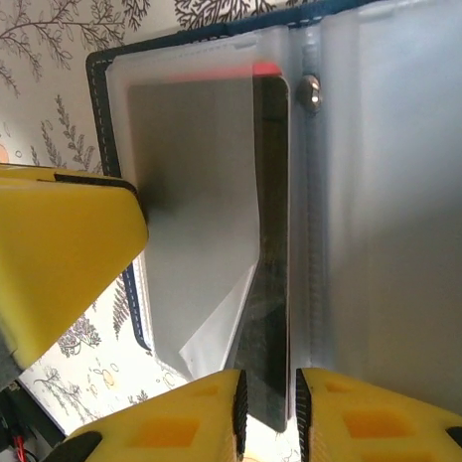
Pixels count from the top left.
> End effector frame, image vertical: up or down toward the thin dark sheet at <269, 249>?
up
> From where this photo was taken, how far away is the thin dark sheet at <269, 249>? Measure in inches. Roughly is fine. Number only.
4
